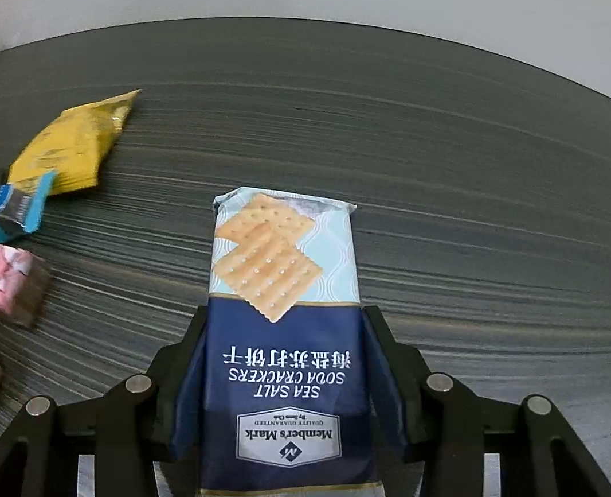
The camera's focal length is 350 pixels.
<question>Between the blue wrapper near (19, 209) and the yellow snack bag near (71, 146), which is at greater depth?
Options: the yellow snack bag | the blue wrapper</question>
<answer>the yellow snack bag</answer>
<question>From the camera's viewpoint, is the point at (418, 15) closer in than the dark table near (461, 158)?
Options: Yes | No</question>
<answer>No</answer>
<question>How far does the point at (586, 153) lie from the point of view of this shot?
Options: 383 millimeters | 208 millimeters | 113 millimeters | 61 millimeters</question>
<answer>208 millimeters</answer>
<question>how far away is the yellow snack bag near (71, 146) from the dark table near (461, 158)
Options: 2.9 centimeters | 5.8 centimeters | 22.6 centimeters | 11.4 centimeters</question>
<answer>22.6 centimeters</answer>
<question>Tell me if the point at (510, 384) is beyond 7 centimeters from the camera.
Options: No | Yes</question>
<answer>Yes</answer>
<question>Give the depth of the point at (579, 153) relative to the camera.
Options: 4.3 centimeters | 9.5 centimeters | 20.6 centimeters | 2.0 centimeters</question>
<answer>20.6 centimeters</answer>
